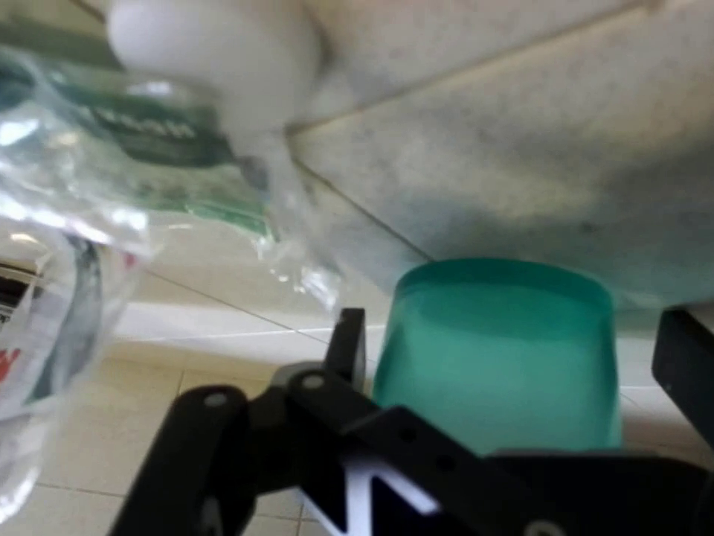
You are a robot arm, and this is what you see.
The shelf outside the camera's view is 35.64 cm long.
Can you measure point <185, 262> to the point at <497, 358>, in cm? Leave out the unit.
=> 10.3
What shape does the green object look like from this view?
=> A rounded square
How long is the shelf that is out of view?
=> 35.64 cm
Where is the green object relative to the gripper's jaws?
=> Between them
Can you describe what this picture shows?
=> A black gripper is around a teal-green object near a tiled surface, with clear plastic packaging and a blurry white object at the left.
